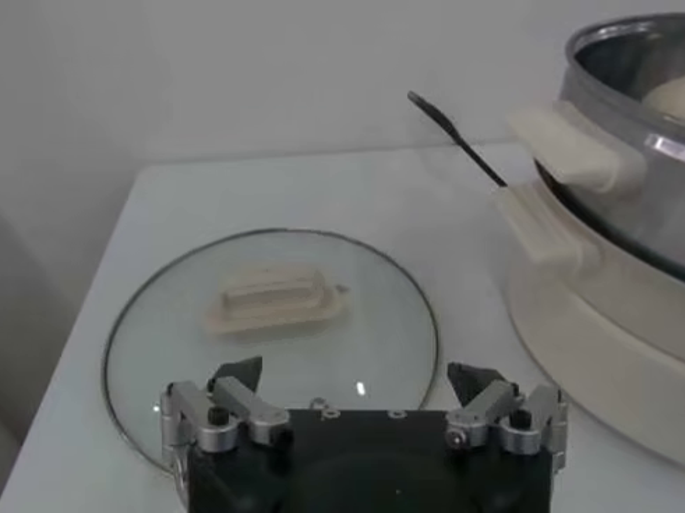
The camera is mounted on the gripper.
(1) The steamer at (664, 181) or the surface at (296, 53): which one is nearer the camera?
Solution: The steamer at (664, 181) sits closer.
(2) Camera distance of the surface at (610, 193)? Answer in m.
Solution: Roughly 0.260 meters from the viewpoint.
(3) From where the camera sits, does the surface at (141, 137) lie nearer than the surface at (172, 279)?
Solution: nope
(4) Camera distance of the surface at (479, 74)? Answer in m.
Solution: Close to 0.601 meters.
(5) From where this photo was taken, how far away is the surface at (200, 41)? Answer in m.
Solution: About 0.526 meters from the camera.
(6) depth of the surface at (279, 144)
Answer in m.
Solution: Close to 0.619 meters.
